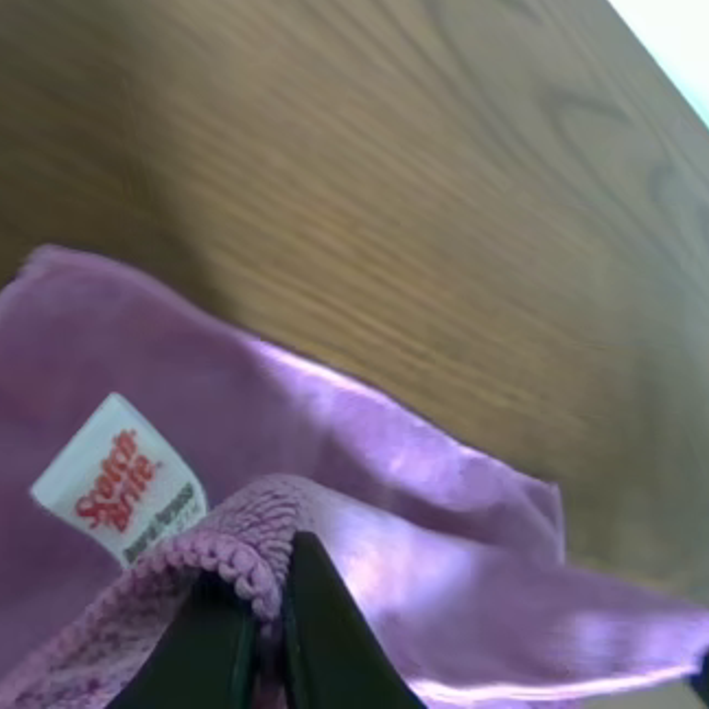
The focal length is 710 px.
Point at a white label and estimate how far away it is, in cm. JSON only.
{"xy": [117, 486], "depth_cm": 19.6}
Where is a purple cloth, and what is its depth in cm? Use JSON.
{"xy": [506, 629], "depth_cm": 23.6}
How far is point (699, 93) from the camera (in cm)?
52.9
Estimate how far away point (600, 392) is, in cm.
39.8
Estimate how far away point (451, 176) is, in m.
0.317
